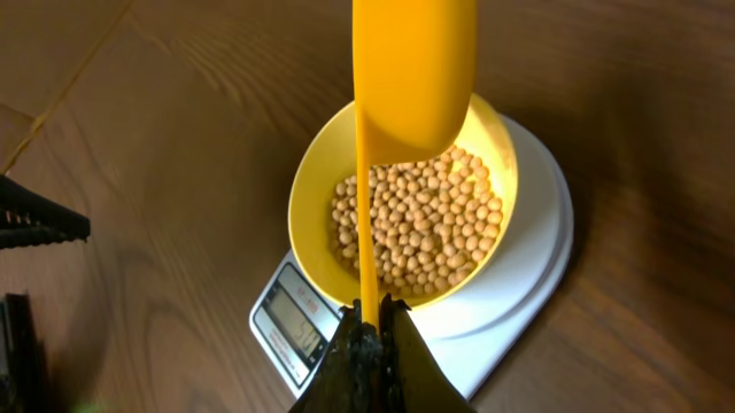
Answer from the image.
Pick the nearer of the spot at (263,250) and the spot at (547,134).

The spot at (547,134)

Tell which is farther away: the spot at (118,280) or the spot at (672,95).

The spot at (118,280)

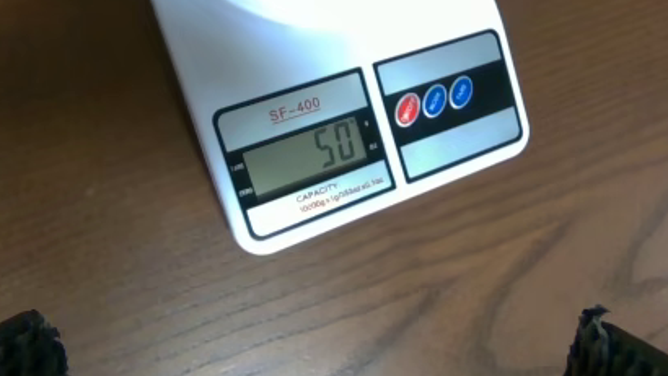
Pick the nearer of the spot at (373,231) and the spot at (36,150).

The spot at (36,150)

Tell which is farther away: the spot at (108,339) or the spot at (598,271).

The spot at (598,271)

